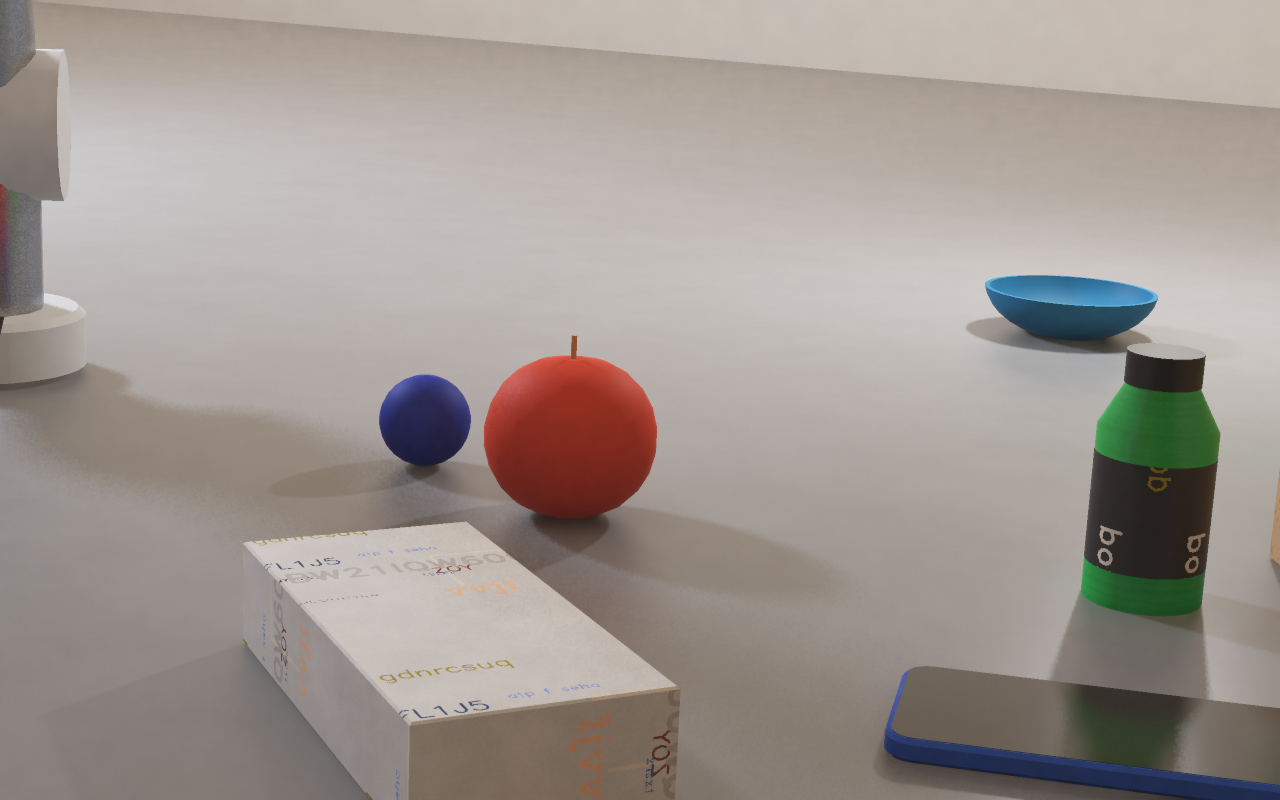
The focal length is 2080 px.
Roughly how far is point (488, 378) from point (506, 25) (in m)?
2.794

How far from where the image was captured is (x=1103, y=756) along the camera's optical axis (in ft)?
2.138

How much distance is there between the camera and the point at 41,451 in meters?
0.975

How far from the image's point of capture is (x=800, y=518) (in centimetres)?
92.1

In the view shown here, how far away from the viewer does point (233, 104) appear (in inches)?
100.57

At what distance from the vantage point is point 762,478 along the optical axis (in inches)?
38.71

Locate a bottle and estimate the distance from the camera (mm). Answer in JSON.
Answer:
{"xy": [1152, 487], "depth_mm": 800}

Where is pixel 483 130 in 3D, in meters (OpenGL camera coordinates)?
(-0.180, 0.309, -2.392)

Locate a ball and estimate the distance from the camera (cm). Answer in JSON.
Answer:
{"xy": [425, 420], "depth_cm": 95.5}

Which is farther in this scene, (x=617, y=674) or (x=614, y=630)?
(x=614, y=630)

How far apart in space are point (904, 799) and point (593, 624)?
0.111 meters

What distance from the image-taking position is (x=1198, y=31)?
10.542 feet

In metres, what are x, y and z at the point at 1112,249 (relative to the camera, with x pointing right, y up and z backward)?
(0.390, 0.124, -1.722)

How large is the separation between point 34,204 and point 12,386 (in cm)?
9.8

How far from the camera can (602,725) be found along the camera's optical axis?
60.5 centimetres

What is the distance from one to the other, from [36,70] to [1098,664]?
63.2cm

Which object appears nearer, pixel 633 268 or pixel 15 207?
pixel 15 207

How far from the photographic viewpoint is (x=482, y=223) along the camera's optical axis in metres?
1.712

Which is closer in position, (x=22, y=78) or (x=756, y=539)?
(x=756, y=539)
